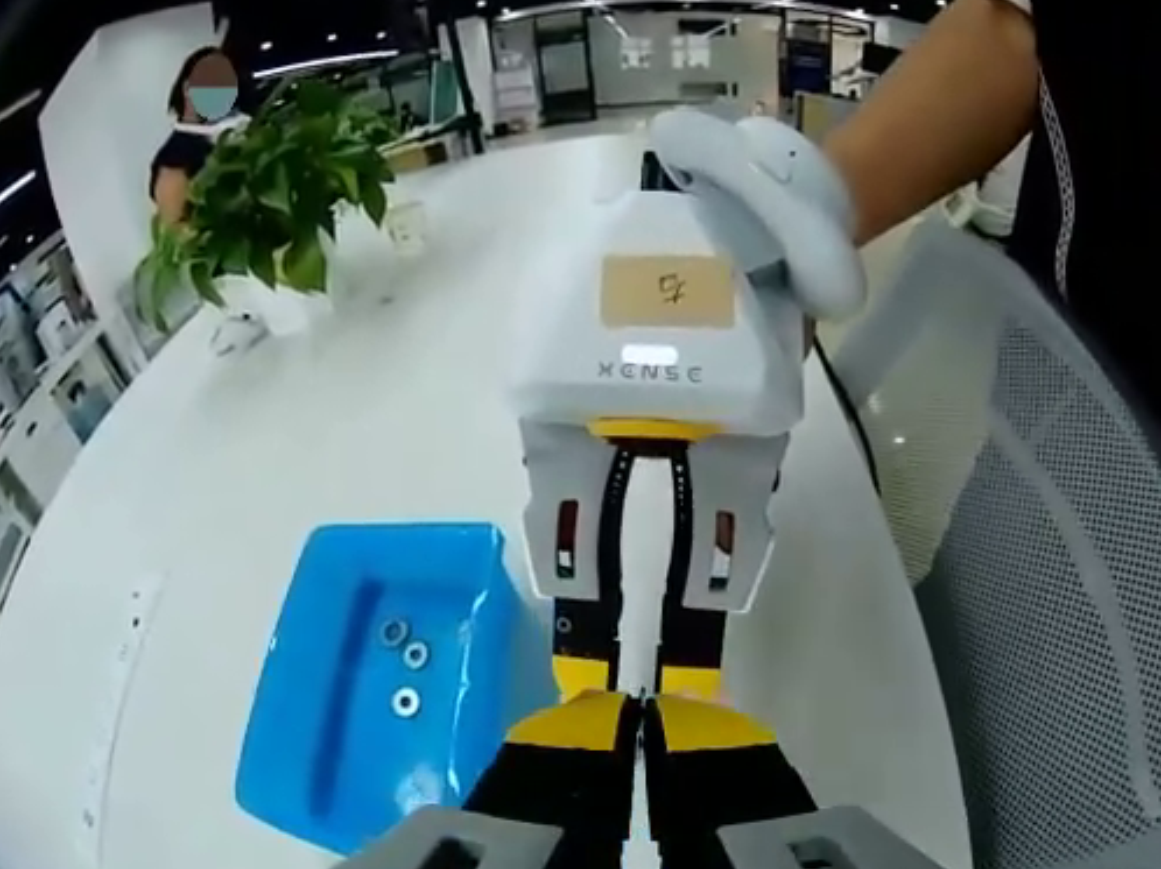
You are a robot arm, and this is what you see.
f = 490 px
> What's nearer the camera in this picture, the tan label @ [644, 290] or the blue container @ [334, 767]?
The tan label is the nearer one.
